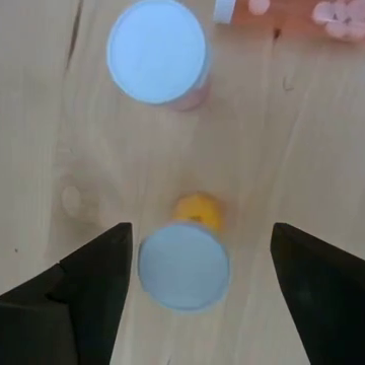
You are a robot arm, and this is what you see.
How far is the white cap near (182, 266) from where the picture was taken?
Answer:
12.3 cm
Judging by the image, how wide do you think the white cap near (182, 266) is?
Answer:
3.4 cm
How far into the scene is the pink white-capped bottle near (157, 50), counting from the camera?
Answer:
8.6 cm
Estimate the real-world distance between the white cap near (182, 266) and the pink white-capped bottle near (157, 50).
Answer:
7.6 cm
